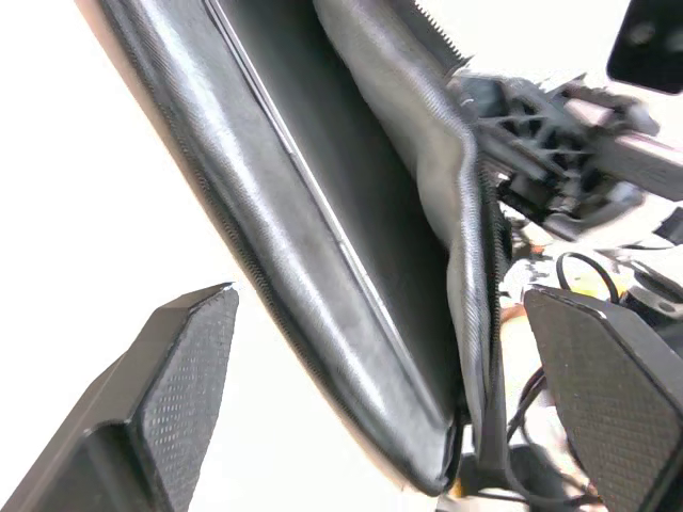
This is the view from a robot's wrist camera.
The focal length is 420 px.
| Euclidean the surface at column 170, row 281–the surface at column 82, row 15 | 0.10m |
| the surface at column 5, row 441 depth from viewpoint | 0.08m |
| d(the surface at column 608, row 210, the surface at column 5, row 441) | 0.19m |
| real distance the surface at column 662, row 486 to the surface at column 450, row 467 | 0.19m |
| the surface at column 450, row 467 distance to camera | 0.23m |
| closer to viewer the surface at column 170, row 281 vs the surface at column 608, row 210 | the surface at column 170, row 281 |
